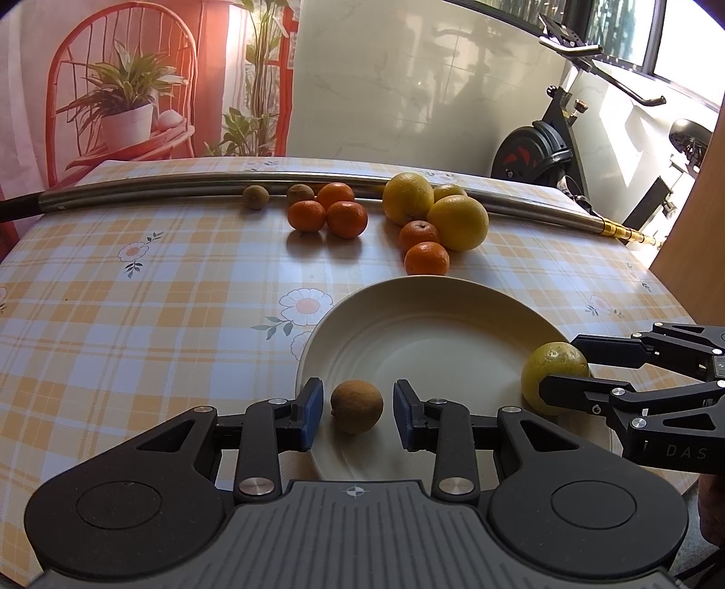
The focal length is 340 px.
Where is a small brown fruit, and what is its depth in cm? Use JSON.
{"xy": [357, 407], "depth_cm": 15.1}
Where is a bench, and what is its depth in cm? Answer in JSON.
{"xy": [136, 308], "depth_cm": 21.3}
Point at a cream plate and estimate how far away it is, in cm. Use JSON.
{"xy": [421, 313], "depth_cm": 23.9}
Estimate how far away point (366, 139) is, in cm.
135.3
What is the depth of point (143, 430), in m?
0.151
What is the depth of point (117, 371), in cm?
17.3
